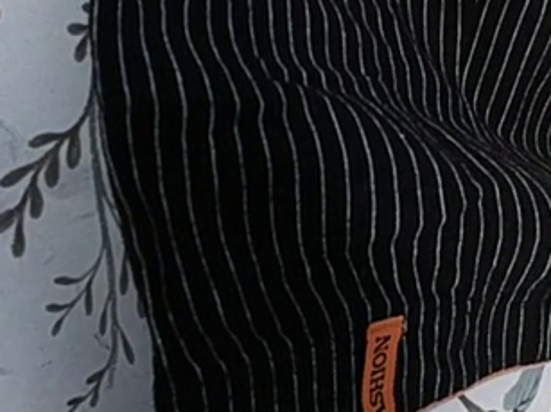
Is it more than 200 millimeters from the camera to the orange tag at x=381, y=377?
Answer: No
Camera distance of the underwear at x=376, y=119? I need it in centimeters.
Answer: Close to 12.1 centimeters.
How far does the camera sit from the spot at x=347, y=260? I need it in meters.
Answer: Roughly 0.117 meters.
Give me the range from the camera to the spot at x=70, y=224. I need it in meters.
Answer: The camera is 0.104 meters from the spot at x=70, y=224.
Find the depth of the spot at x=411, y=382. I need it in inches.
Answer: Looks like 5.1 inches.
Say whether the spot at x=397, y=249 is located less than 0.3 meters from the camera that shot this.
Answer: Yes
